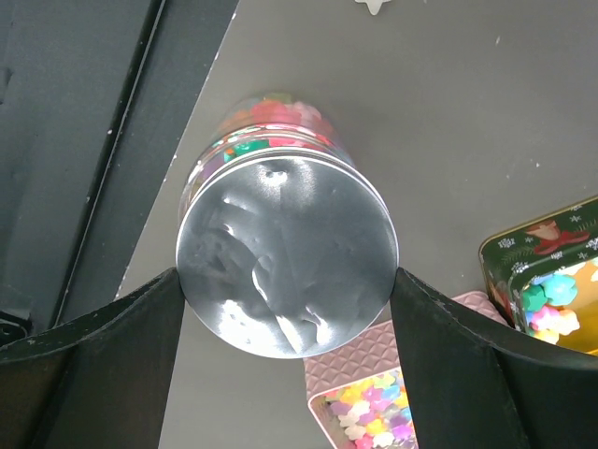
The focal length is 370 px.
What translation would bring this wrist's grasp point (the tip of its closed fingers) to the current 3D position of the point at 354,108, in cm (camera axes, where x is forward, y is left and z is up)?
(8.4, -3.9, 9.6)

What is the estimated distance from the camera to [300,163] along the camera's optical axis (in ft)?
0.409

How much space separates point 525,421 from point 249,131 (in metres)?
0.133

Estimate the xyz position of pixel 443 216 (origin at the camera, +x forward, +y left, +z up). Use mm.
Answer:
(273, -108, 8)

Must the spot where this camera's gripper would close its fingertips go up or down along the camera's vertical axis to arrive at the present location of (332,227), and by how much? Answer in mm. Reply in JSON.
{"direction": "up", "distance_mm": 20}

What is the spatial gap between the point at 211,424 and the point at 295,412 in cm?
8.9

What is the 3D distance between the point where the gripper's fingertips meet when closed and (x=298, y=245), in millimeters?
22

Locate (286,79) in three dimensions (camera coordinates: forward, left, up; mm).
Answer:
(223, 8, 91)

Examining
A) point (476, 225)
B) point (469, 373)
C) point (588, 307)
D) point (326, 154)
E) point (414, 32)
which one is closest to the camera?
point (469, 373)

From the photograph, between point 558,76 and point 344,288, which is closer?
point 344,288

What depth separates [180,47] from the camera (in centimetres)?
21.6

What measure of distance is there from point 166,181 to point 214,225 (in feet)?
0.453

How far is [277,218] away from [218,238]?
2.3 centimetres

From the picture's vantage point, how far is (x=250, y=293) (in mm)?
137

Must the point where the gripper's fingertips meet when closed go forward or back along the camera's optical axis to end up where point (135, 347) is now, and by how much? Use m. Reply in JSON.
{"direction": "back", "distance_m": 0.052}

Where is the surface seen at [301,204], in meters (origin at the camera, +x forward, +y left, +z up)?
(0.127, -0.001, 0.008)

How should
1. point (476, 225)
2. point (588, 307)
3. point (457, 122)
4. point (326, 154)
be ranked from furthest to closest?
point (588, 307) → point (476, 225) → point (457, 122) → point (326, 154)

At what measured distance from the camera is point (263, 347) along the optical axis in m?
0.143

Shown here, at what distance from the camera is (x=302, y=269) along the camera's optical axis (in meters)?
0.135

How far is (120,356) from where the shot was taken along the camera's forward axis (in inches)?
3.48

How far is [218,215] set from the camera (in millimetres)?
128

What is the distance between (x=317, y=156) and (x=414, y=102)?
5.39 inches

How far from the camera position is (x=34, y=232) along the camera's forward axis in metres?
0.261

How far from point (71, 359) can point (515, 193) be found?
0.944ft

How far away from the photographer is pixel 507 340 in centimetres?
8.0

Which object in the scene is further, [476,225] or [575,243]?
[476,225]

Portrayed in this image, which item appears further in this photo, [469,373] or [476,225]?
[476,225]
